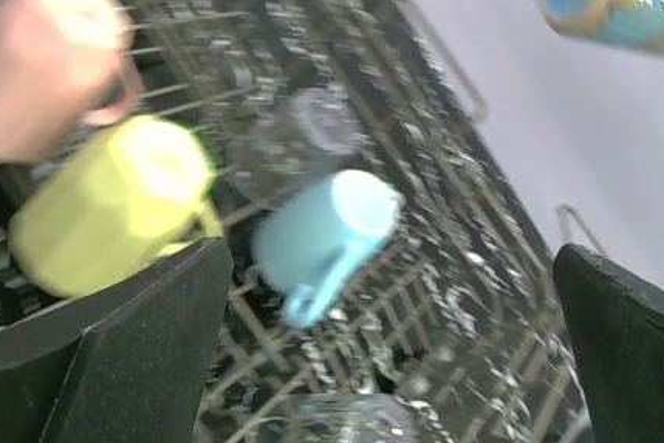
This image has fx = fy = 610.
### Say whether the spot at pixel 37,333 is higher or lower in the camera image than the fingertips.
Lower.

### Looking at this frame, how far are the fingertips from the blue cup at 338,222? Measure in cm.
30.4

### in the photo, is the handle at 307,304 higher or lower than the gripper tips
Lower.

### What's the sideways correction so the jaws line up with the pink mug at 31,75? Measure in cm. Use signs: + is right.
-22.1

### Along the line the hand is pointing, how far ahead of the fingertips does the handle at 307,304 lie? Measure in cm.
14.8

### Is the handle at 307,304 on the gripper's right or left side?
left

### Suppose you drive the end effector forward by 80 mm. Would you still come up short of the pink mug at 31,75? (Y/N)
Y.

